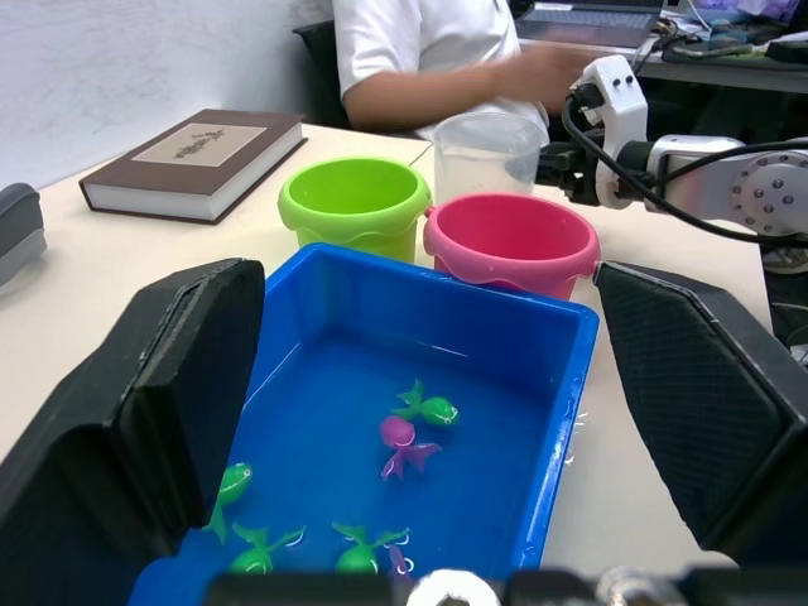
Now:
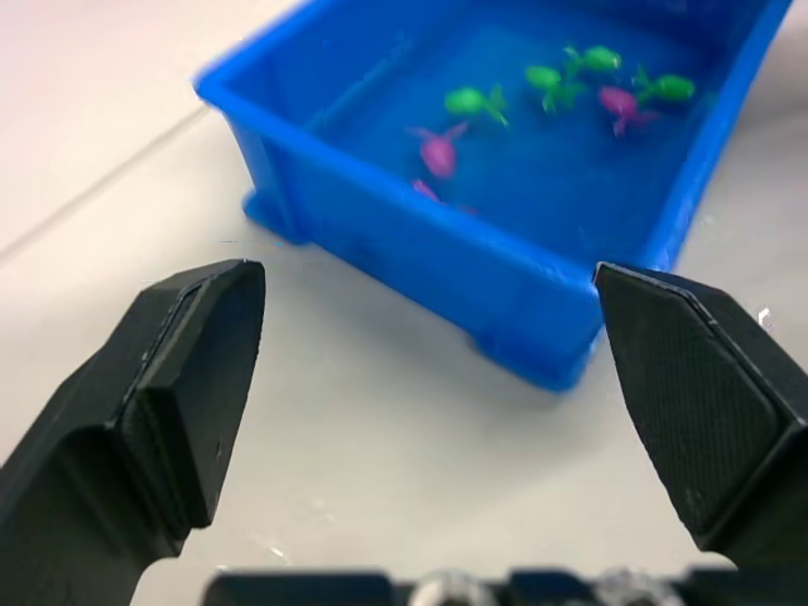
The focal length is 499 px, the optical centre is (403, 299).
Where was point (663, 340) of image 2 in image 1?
on the gripper
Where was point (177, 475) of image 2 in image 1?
on the gripper
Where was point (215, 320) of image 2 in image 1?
on the gripper
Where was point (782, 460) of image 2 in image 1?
on the gripper
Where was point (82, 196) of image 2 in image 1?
out of view
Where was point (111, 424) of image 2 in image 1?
on the gripper
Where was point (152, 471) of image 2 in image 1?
on the gripper
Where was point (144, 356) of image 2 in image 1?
on the gripper
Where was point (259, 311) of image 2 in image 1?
on the gripper
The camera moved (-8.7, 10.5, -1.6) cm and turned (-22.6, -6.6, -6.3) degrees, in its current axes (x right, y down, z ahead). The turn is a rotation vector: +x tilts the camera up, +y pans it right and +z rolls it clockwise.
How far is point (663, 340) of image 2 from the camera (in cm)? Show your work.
Same point in image 1: it moves with the camera, so can't triangulate
Depth by eye ~ 7.7 cm
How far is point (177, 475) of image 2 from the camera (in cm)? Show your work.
Same point in image 1: it moves with the camera, so can't triangulate
Depth by eye ~ 6.4 cm
